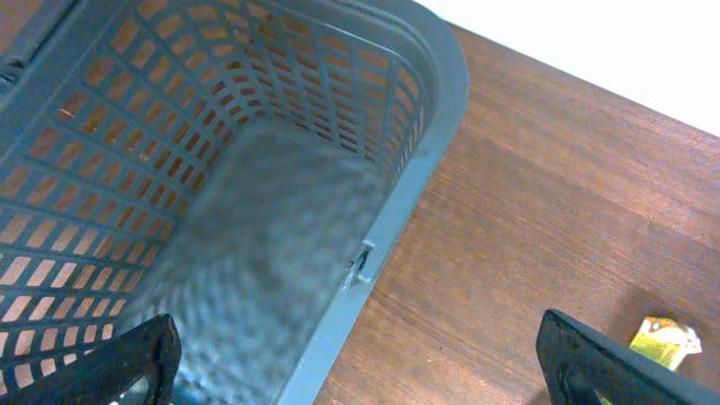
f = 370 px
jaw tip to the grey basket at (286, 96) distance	37.4 centimetres
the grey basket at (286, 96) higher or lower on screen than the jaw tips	higher
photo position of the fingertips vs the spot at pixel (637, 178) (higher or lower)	lower
